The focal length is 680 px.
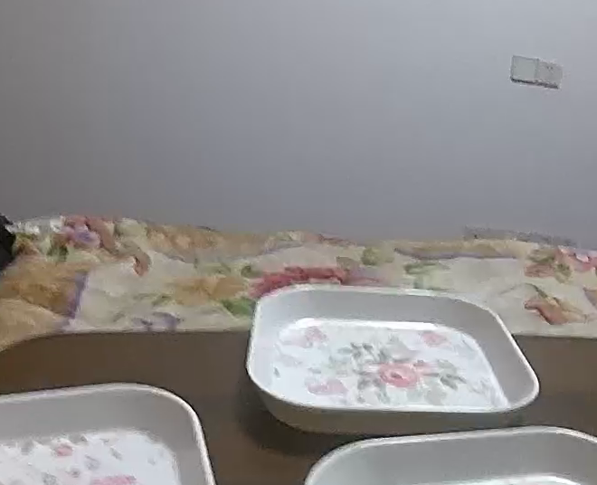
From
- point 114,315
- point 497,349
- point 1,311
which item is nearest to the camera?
point 497,349

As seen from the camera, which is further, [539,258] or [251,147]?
[251,147]

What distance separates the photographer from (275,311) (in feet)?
1.350

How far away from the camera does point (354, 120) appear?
6.943ft

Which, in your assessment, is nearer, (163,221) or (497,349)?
(497,349)

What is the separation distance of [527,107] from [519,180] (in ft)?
0.835

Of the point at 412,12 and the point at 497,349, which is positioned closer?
the point at 497,349

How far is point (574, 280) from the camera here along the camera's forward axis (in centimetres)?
134.6

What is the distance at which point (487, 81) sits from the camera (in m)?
2.087

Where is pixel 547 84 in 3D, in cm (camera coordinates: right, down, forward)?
(79.5, -55.7, 208.8)

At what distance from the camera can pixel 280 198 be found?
2.178m

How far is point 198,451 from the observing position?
0.258m

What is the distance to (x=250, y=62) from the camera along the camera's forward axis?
6.728 feet

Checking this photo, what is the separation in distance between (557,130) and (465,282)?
1.095m

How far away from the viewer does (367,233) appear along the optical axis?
221.9 centimetres

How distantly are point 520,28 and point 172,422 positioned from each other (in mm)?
2061

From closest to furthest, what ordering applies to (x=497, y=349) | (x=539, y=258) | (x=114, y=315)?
(x=497, y=349) < (x=114, y=315) < (x=539, y=258)

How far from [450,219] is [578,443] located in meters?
1.991

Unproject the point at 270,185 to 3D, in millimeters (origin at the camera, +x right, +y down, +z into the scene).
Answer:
(-92, -187, 2166)

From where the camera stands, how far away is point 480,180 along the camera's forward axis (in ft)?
7.161

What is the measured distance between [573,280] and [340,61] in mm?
1064

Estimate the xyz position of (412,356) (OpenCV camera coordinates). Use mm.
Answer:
(65, 65, 379)

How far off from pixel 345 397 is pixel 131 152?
1.909 meters
